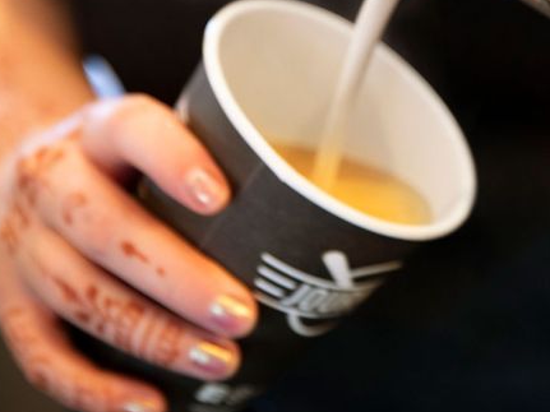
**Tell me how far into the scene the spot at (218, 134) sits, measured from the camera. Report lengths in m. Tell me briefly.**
Close to 0.515 m.

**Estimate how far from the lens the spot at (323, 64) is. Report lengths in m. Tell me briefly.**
The camera is 0.591 m from the spot at (323, 64).

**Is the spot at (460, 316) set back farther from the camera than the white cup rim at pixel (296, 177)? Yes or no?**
Yes.

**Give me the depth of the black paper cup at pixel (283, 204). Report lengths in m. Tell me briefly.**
About 0.505 m.

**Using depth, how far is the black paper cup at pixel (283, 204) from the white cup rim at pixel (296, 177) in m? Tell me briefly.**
Close to 0.009 m.

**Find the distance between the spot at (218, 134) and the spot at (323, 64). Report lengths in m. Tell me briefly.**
0.082 m

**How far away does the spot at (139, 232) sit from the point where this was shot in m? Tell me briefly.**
Approximately 0.530 m.

